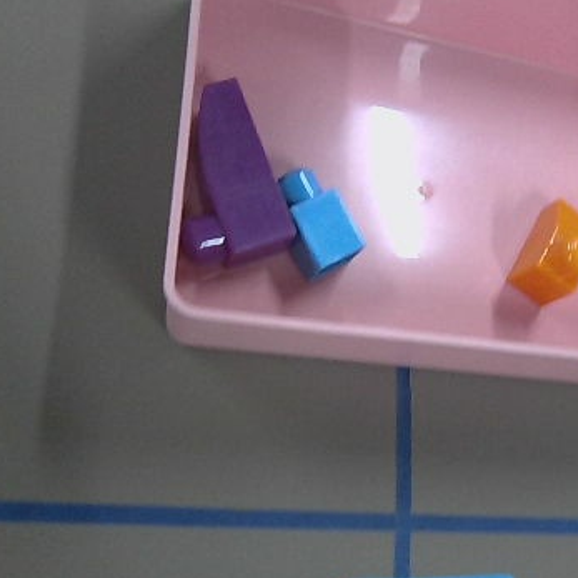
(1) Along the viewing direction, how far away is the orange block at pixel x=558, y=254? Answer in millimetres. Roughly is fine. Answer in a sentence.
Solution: From where the picture was taken, the orange block at pixel x=558, y=254 is about 473 mm away.
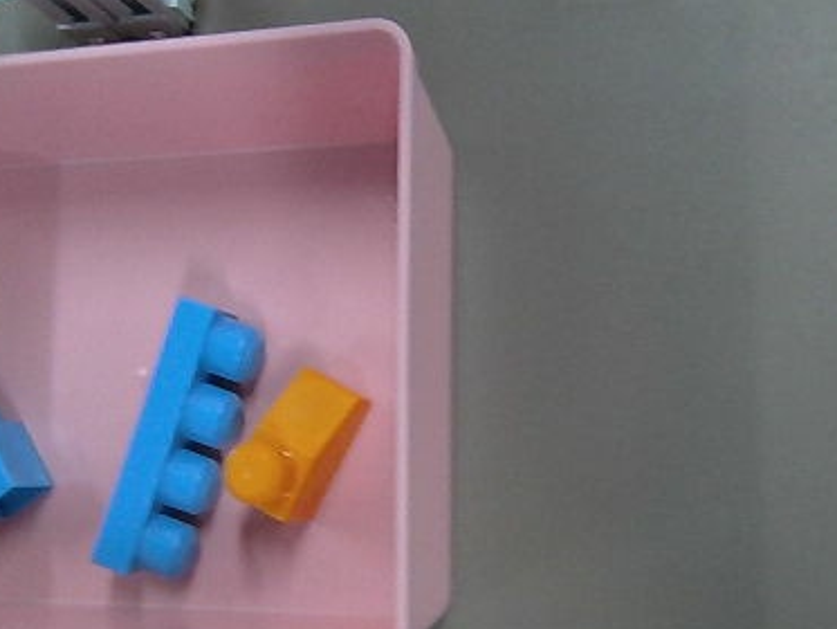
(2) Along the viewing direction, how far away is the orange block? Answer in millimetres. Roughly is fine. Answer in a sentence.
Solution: From where the picture was taken, the orange block is about 444 mm away.
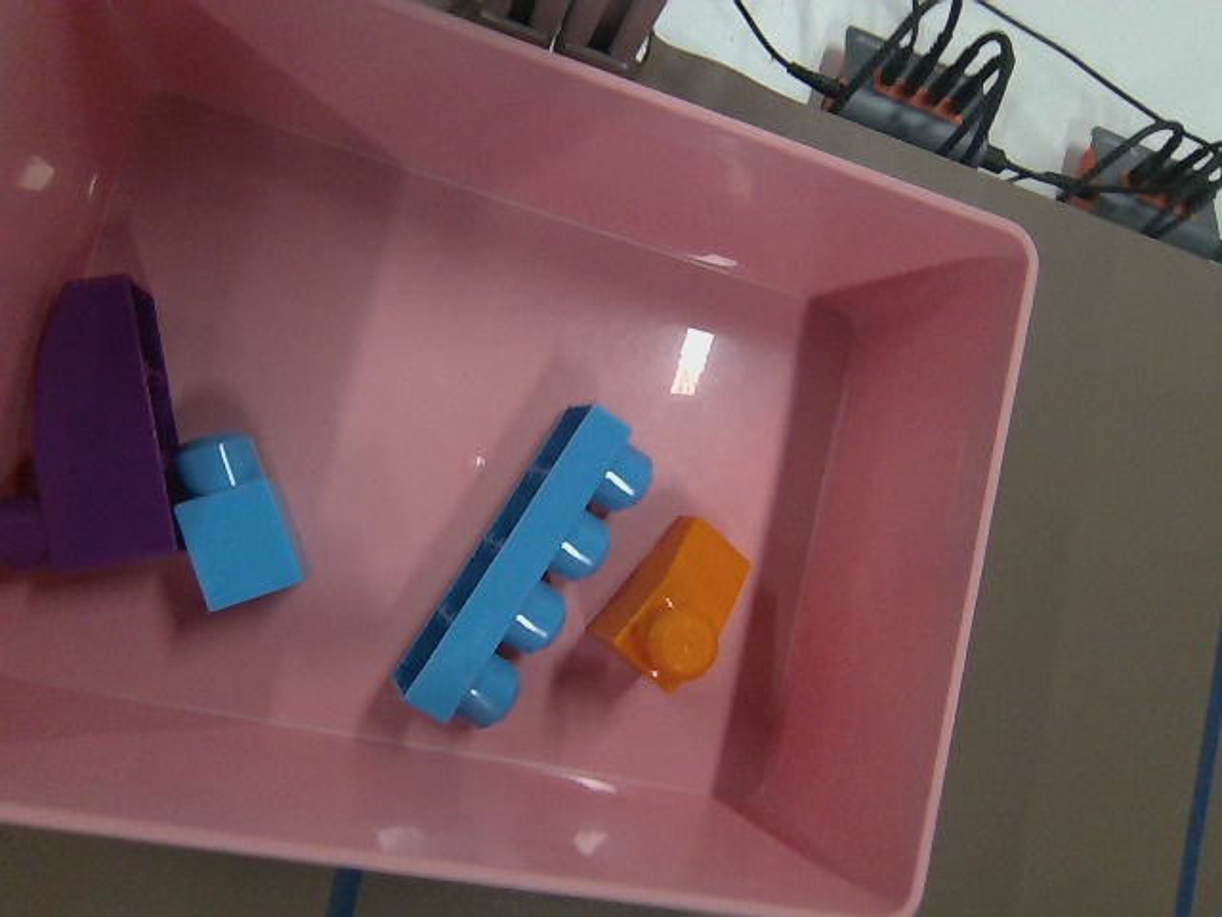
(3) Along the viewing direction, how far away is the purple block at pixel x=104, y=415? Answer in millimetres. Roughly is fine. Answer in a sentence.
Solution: From where the picture was taken, the purple block at pixel x=104, y=415 is about 295 mm away.
